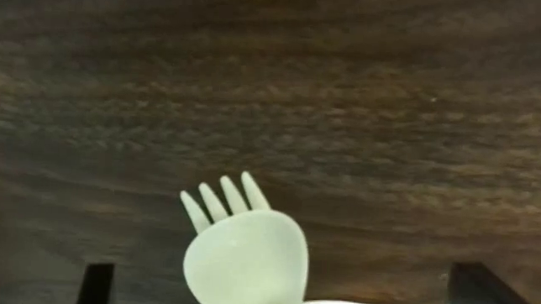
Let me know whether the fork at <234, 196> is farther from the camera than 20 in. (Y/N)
N.
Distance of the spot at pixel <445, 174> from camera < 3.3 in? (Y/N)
N.
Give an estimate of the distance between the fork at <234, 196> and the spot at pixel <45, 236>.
Around 2.5 in.
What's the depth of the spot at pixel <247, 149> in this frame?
Around 7.3 in.
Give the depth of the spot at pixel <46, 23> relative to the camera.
Around 6.5 in.
